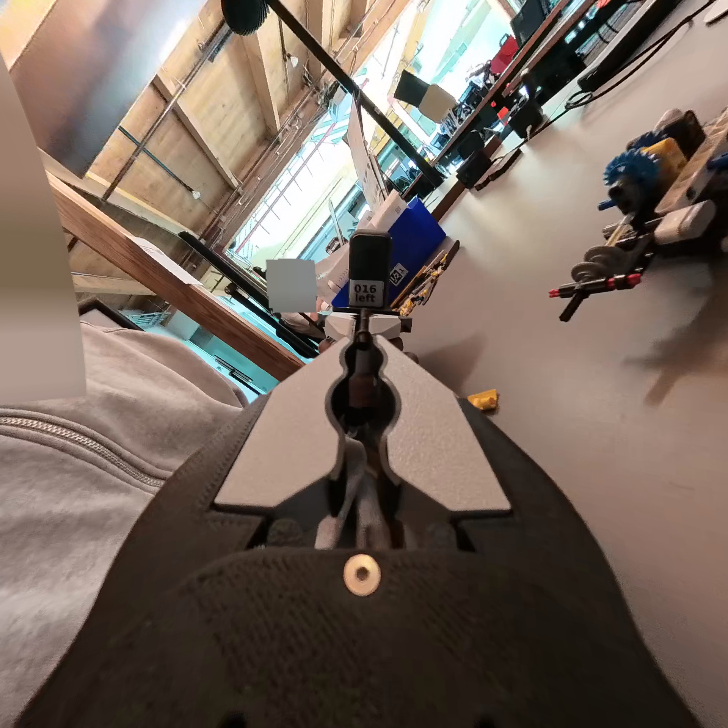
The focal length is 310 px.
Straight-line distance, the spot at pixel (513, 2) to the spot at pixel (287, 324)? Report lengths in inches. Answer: 278.0 in
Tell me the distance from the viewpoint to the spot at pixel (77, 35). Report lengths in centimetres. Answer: 170.5 cm
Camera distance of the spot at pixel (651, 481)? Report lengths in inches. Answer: 4.3 in
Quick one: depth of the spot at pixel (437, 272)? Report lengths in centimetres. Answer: 50.9 cm
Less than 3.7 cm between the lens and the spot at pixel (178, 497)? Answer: No
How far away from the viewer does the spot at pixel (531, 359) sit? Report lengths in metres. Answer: 0.200 m
